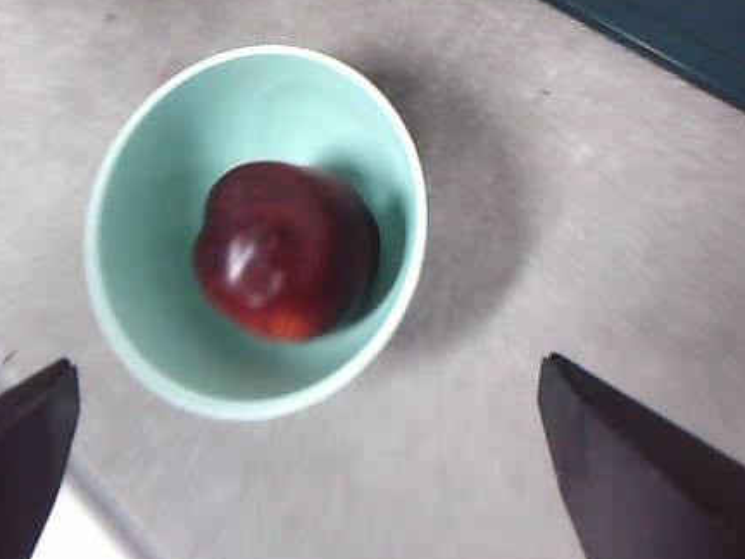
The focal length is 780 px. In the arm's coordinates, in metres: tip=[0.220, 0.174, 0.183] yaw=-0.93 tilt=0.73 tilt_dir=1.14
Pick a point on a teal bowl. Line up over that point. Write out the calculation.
Teal bowl: pixel (288, 104)
Where the gripper would land: (492, 396)
Offset right in the image ≈ -0.063 m
Offset up in the image ≈ 0.103 m
Image right, in the arm's axes = (cos(yaw), sin(yaw)) = (cos(-0.93), sin(-0.93)) = (0.598, -0.802)
Image up, in the arm's axes = (-sin(yaw), cos(yaw)) = (0.802, 0.598)
Move = offset right × image right + offset up × image up = -0.063 × (0.598, -0.802) + 0.103 × (0.802, 0.598) = (0.045, 0.112) m
Goal = tip + move = (0.220, 0.174) + (0.045, 0.112) = (0.265, 0.286) m
Distance to move = √(0.045² + 0.112²) = 0.121 m
Lined up before the move (within 0.02 m)? 0.121 ≥ 0.02, so no
